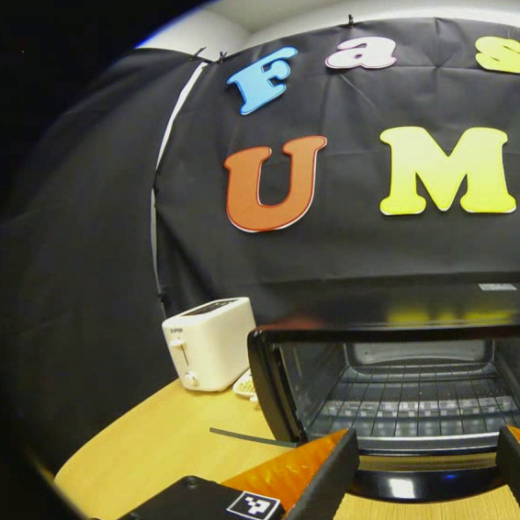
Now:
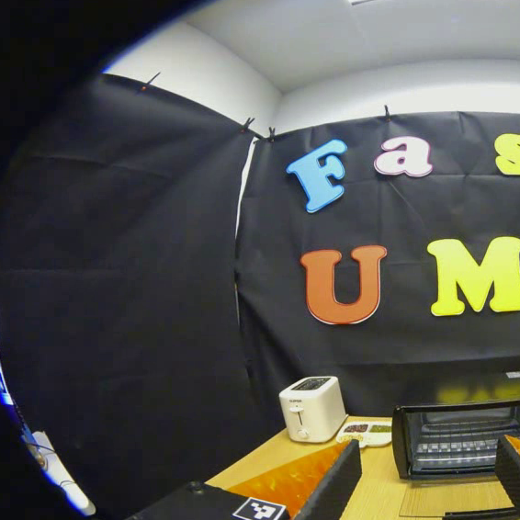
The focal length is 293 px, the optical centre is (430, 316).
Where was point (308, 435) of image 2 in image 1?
[197, 381]
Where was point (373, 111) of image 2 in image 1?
[335, 22]
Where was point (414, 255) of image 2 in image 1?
[362, 145]
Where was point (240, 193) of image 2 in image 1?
[174, 111]
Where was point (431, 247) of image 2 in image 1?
[385, 135]
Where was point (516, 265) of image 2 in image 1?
[498, 158]
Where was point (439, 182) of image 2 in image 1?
[403, 73]
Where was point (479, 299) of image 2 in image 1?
[446, 194]
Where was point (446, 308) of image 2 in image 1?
[400, 205]
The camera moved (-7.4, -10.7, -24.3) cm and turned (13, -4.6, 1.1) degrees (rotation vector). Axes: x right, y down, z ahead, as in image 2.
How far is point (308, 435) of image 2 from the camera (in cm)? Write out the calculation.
Match in image 1: (197, 381)
Lens distortion: too large to triangulate
Estimated depth ≈ 61.1 cm
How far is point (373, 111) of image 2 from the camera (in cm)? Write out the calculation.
Match in image 1: (335, 22)
Lens distortion: too large to triangulate
Estimated depth ≈ 102.2 cm
